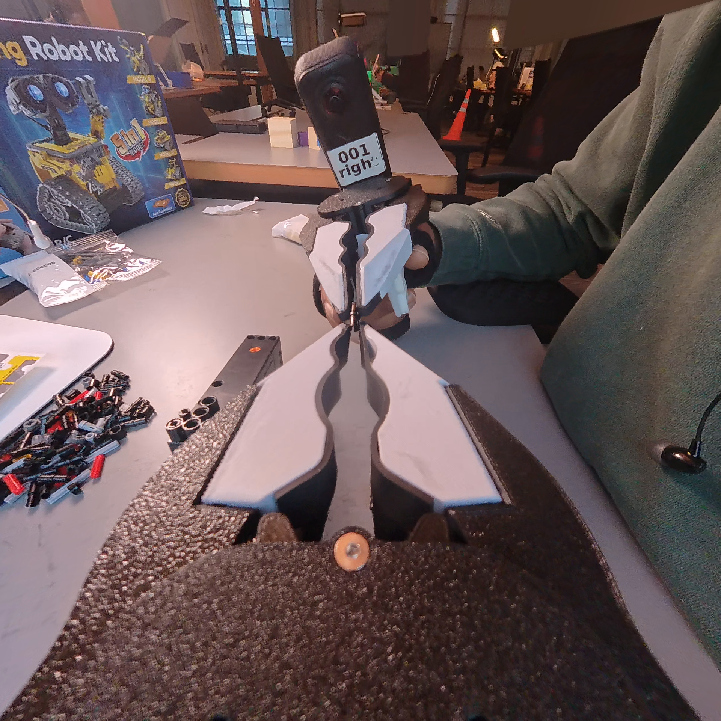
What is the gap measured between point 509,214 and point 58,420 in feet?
1.413

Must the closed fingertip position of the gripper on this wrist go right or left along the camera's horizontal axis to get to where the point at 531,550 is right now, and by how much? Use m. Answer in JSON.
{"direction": "right", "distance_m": 0.032}

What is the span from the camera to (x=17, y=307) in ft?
1.073

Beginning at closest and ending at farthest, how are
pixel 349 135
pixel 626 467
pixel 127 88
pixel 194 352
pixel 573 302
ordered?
pixel 626 467 < pixel 349 135 < pixel 194 352 < pixel 573 302 < pixel 127 88

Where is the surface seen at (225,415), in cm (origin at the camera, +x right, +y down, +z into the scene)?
(-3.8, 1.5, 8.5)

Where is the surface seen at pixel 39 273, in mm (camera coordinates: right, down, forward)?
(-357, -96, 336)

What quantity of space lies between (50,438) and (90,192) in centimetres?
39.4

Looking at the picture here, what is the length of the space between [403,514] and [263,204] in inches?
25.77

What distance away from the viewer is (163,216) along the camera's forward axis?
52.7 cm

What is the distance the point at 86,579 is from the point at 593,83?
1.512m

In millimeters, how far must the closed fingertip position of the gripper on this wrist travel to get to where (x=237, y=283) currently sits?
285

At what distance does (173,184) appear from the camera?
52.1 cm

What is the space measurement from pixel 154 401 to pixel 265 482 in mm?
228

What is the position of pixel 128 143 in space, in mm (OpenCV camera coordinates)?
(-337, -315, 439)

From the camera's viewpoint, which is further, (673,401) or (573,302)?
(573,302)

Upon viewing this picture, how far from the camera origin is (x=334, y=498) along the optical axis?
19.3 cm

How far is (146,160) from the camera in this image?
0.468 meters

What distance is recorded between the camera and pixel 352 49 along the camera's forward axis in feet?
0.589

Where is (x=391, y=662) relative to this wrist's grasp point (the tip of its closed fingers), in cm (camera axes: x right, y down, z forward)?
(0.4, 5.5, -11.2)

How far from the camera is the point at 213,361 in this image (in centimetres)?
27.9

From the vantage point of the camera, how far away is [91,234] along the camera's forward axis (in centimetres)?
43.3

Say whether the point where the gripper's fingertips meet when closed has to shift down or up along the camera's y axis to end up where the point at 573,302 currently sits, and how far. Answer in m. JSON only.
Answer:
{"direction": "up", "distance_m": 0.052}

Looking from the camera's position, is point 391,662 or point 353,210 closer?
point 391,662

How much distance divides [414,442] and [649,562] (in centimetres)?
20.2

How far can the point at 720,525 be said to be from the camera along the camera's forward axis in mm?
144

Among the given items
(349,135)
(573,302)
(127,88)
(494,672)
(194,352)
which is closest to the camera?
(494,672)

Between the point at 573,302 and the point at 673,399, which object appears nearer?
the point at 673,399
